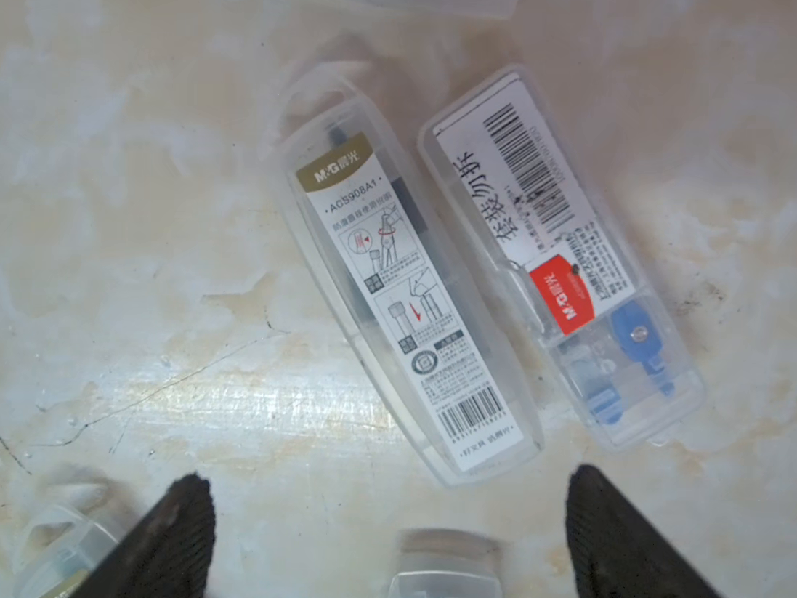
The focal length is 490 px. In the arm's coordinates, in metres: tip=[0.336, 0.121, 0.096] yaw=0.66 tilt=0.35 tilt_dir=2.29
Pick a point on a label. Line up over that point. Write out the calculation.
Label: pixel (351, 192)
Going straight down, the gripper lands at: (398, 359)
Error right in the picture ≈ -0.016 m
Error up in the picture ≈ 0.054 m
Picture right, in the arm's axes = (cos(yaw), sin(yaw)) = (cos(0.66), sin(0.66)) = (0.790, 0.613)
Picture up, in the arm's axes = (-sin(yaw), cos(yaw)) = (-0.613, 0.790)
Move = error right × picture right + error up × picture up = -0.016 × (0.790, 0.613) + 0.054 × (-0.613, 0.790) = (-0.046, 0.033) m
New position = tip + move = (0.336, 0.121) + (-0.046, 0.033) = (0.290, 0.154) m
Length of the move = √((-0.046)² + 0.033²) = 0.057 m
Lined up before moving (within 0.02 m)? 0.057 ≥ 0.02, so no
